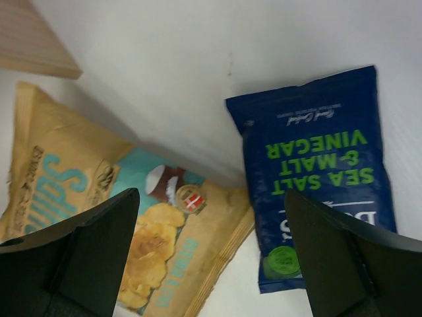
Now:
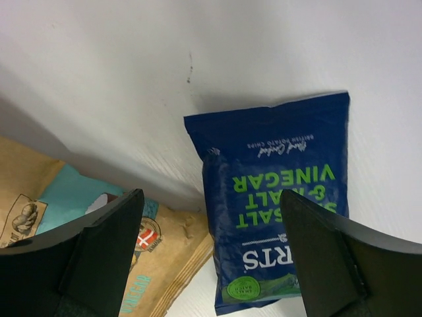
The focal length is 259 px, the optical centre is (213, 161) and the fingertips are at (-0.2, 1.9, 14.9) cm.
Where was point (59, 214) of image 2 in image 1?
[128, 175]
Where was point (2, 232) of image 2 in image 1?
[91, 187]
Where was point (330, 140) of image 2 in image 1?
[358, 108]
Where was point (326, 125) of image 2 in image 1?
[353, 94]
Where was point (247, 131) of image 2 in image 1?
[277, 105]
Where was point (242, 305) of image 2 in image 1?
[285, 283]
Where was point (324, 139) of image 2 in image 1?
[352, 107]
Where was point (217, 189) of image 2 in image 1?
[253, 157]
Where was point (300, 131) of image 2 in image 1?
[327, 101]
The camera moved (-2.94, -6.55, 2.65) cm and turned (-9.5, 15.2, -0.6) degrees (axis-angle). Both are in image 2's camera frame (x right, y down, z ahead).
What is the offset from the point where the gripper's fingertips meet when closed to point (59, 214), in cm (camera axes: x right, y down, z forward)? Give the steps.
Same point in image 1: (128, 175)
Lens distortion: small
With the camera's turn undone = (128, 175) rotated by (9.5, -15.2, 0.6) degrees = (42, 129)
Parallax in y = 129 - 214 = -85 px
Pixels from centre = 129 - 161 = -32 px
Depth = (focal length * move down - pixels from centre * move ahead) / parallax = (259 * (-6.55) - (-32) * 2.65) / (-85) = (-1696.45 - (-84.8)) / (-85) = -1611.65 / (-85) = 19.0 cm
Right of the camera ~ -11.4 cm
Down from the camera ~ 4.0 cm
From the fingertips = (right, down, depth) - fingertips = (-11.4, 4.0, 19.0) - (-0.2, 1.9, 14.9) = (-11.2, 2.1, 4.1) cm
Between the fingers? no
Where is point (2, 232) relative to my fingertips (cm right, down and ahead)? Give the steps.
Same point in image 1: (91, 187)
Lens distortion: small
With the camera's turn undone = (91, 187) rotated by (9.5, -15.2, 0.6) degrees = (-7, 143)
Parallax in y = 143 - 232 = -89 px
Pixels from centre = 143 - 161 = -18 px
Depth = (focal length * move down - pixels from centre * move ahead) / parallax = (259 * (-6.55) - (-18) * 2.65) / (-89) = (-1696.45 - (-47.7)) / (-89) = -1648.75 / (-89) = 18.5 cm
Right of the camera ~ -15.3 cm
Down from the camera ~ 5.2 cm
From the fingertips = (right, down, depth) - fingertips = (-15.3, 5.2, 18.5) - (-0.2, 1.9, 14.9) = (-15.1, 3.3, 3.6) cm
Between the fingers? no
